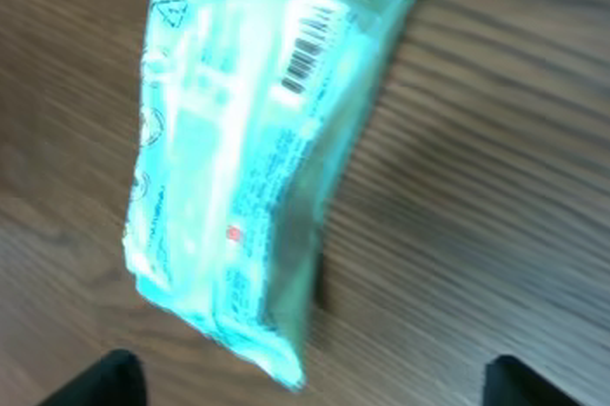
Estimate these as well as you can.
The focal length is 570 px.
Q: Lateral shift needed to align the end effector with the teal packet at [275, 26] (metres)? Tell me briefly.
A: Looks like 0.012 m to the left.
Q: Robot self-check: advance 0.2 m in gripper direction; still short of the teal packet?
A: no
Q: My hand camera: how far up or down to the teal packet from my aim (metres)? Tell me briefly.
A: You need 0.044 m up.
